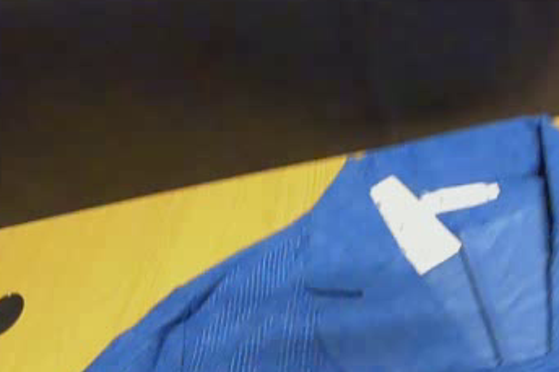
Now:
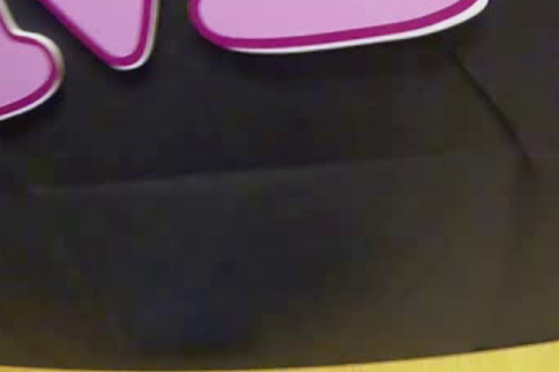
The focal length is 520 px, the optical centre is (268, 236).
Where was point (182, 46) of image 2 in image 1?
out of view
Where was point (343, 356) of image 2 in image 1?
out of view
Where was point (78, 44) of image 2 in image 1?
out of view
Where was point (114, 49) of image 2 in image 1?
out of view
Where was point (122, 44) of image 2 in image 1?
out of view
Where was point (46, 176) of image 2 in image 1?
out of view
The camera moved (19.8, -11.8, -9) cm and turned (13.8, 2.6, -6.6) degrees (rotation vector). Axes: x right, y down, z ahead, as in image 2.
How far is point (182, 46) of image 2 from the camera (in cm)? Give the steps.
Same point in image 1: out of view, so can't triangulate
Depth ≈ 26.2 cm
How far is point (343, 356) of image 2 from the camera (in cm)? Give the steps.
Same point in image 1: out of view, so can't triangulate
Depth ≈ 43.8 cm
